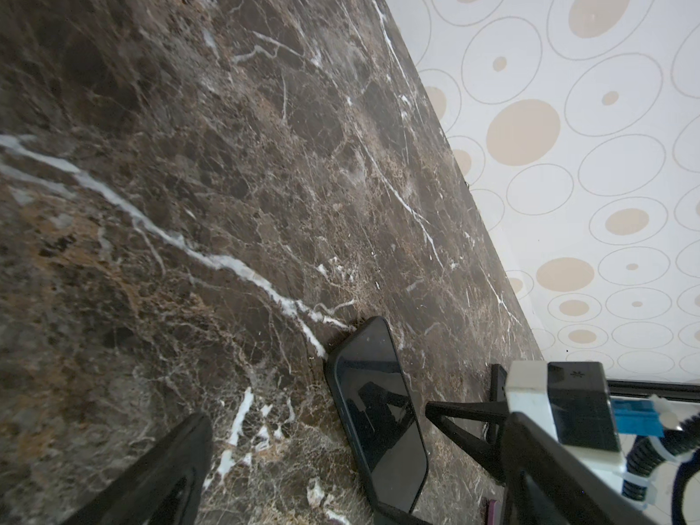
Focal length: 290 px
Quick one: depth of pixel [397, 323]?
It's 284 mm away.

For this image, determine the depth of pixel [533, 65].
The camera is 410 mm from pixel [533, 65].

Estimate how far from the lens pixel [563, 374] is.
I'd estimate 152 mm.

Along the viewing direction, how far away is pixel [82, 151]?
I'd estimate 126 mm.

